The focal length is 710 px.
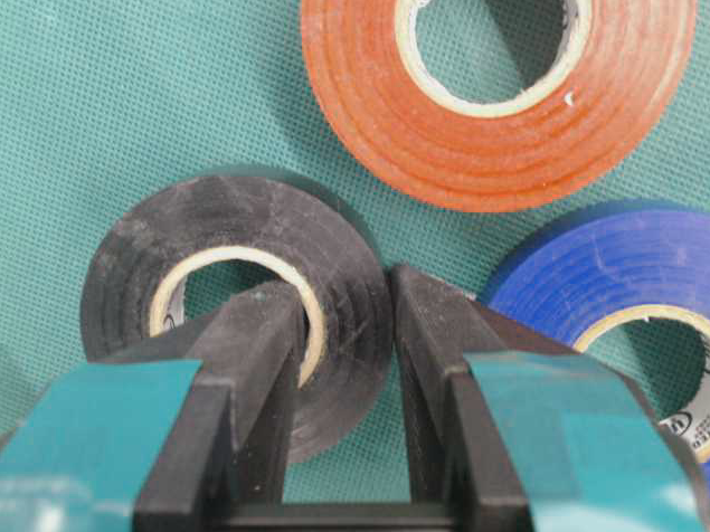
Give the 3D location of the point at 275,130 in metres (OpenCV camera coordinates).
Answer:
(-0.018, -0.031, 0.163)

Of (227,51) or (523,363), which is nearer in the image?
(523,363)

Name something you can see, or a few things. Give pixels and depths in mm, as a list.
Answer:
- black tape roll (167, 255): 138 mm

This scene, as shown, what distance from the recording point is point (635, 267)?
0.144m

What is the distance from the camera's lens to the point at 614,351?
165mm

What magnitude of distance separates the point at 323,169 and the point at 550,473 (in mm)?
107

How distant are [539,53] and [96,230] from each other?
0.368ft

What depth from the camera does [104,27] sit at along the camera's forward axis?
162 millimetres

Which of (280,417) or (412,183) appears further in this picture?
(412,183)

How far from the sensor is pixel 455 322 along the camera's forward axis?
114mm

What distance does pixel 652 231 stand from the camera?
142 mm

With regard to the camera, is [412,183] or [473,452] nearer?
[473,452]

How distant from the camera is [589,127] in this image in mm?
138

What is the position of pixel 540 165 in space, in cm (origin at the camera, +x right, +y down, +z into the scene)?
(3.7, -2.0, 14.1)

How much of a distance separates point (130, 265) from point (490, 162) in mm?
74

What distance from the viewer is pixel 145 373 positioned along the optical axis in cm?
8.9

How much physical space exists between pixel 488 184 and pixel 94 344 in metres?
0.086

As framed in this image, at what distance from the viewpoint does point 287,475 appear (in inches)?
7.33
